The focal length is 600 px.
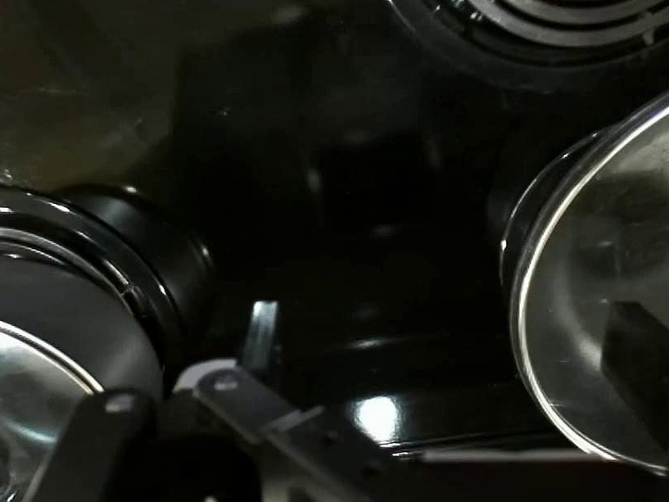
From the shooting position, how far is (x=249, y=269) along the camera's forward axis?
0.424m

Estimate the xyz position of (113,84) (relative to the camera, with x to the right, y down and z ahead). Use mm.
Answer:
(-136, -102, 372)

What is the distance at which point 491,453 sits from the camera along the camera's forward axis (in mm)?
490

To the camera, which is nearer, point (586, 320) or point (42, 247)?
point (586, 320)

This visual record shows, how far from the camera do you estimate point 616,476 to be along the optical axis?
9.3 centimetres

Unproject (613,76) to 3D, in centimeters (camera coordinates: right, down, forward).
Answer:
(16.0, -10.0, 34.8)

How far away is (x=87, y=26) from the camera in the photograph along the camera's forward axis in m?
0.358

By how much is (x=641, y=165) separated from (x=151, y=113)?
0.296 m

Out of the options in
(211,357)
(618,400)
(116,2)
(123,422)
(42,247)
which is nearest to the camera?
(123,422)

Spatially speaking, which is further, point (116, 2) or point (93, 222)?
point (93, 222)

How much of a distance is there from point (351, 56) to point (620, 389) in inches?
10.13

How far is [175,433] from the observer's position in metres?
0.109

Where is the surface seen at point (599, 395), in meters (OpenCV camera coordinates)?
(0.169, 0.093, 0.380)

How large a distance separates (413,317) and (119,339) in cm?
20.2

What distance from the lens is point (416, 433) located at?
485mm

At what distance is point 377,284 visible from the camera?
42.3 centimetres

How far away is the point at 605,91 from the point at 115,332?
0.337 m

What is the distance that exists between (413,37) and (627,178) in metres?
0.149

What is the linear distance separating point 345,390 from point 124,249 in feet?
0.647

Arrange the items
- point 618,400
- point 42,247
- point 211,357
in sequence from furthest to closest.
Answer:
point 211,357 → point 42,247 → point 618,400

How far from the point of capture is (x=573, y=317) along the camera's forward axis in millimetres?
382

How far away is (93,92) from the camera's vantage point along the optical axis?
1.232ft

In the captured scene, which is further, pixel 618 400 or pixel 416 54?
pixel 618 400
